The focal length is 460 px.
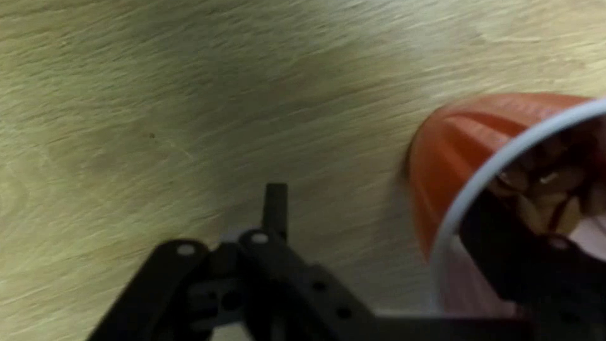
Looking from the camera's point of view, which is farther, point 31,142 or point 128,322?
point 31,142

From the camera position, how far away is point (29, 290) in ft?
0.852

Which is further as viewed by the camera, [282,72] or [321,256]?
[321,256]

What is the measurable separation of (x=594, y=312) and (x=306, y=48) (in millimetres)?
163

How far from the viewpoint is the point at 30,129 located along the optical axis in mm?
232

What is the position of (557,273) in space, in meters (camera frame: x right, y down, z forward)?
(0.056, 0.023, 0.104)

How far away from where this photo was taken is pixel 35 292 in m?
0.260

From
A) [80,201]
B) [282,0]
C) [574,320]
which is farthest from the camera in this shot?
[80,201]

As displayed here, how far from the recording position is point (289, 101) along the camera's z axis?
0.227m

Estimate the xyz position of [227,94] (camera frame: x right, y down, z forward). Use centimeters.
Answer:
(-3.7, -3.7, 22.6)

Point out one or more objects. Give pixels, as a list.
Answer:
- orange cup (439, 173)

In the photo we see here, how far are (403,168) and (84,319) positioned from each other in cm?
20.0

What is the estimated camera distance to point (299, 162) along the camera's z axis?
0.236 meters

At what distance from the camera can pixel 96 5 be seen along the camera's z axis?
214 millimetres

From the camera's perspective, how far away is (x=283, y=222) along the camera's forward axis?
13.5 centimetres

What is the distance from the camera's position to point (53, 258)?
25.3 centimetres

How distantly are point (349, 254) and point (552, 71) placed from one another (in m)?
0.133

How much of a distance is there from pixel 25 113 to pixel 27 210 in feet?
0.176
